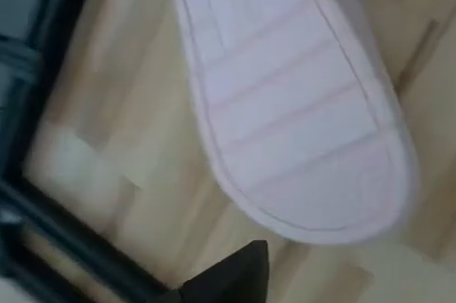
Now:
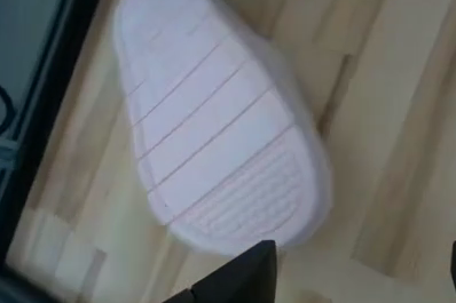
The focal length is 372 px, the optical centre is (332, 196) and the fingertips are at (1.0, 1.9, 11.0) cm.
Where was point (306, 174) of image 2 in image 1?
[398, 178]
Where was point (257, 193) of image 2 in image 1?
[339, 187]
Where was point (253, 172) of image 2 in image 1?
[340, 163]
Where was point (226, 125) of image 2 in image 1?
[312, 105]
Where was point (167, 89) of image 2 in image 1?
[239, 41]
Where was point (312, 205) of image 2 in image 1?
[397, 210]
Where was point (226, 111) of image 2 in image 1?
[314, 89]
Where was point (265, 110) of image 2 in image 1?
[362, 100]
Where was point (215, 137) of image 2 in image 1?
[299, 113]
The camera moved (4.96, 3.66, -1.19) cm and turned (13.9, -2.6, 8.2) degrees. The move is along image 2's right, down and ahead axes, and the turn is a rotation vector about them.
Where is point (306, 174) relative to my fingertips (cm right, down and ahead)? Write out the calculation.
Match in image 1: (398, 178)
Lens distortion: small
Corrected for the turn = (398, 178) rotated by (-13.9, 2.6, -8.2) degrees = (420, 258)
Parallax in x = 420 − 306 = 114 px
Pixels from centre = 420 − 332 = 88 px
Depth = (focal length × move right − pixels from centre × move ahead) / parallax = (372 × 4.96 − 88 × (-1.19)) / 114 = (1845.12 − (-104.72)) / 114 = 1949.84 / 114 = 17.1 cm
Right of the camera = (x − centre x) × depth / focal length = (306 − 332) × 17.1 / 372 = -1.2 cm
Down from the camera = (y − centre y) × depth / focal length = (174 − 196) × 17.1 / 372 = -1.0 cm
Offset = (right, down, depth) − fingertips = (-1.2, -1.0, 17.1) − (1.0, 1.9, 11.0) = (-2.2, -2.9, 6.1) cm
If I closed now, would that point be between the fingertips? no
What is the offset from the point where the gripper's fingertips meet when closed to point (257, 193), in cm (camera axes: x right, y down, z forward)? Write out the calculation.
Match in image 1: (339, 187)
Lens distortion: small
Corrected for the turn = (339, 187) rotated by (-13.9, 2.6, -8.2) degrees = (362, 276)
Parallax in x = 362 − 257 = 105 px
Pixels from centre = 362 − 332 = 30 px
Depth = (focal length × move right − pixels from centre × move ahead) / parallax = (372 × 4.96 − 30 × (-1.19)) / 105 = (1845.12 − (-35.7)) / 105 = 1880.82 / 105 = 17.9 cm
Right of the camera = (x − centre x) × depth / focal length = (257 − 332) × 17.9 / 372 = -3.6 cm
Down from the camera = (y − centre y) × depth / focal length = (193 − 196) × 17.9 / 372 = -0.1 cm
Offset = (right, down, depth) − fingertips = (-3.6, -0.1, 17.9) − (1.0, 1.9, 11.0) = (-4.6, -2.0, 6.9) cm
If I closed now, would that point be between the fingertips? no
